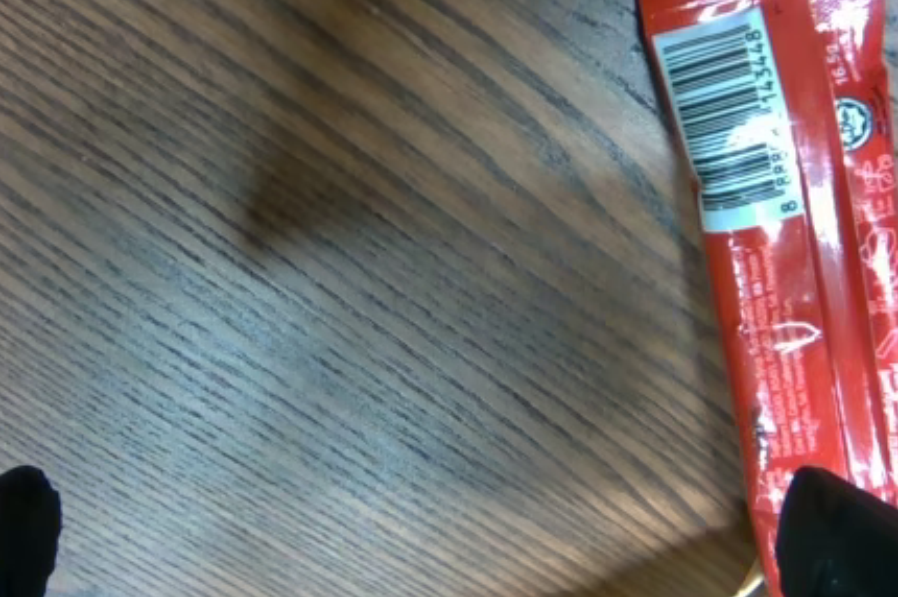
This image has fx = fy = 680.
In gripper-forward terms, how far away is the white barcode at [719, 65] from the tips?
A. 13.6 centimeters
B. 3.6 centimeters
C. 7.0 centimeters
B
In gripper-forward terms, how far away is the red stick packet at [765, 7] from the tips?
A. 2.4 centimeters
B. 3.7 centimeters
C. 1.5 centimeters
B
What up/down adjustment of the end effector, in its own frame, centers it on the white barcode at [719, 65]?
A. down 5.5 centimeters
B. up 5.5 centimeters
B
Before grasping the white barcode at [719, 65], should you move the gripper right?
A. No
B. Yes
B
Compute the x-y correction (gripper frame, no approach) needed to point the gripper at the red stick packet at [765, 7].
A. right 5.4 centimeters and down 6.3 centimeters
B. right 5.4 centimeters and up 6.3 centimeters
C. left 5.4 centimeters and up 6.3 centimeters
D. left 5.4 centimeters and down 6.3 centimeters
B
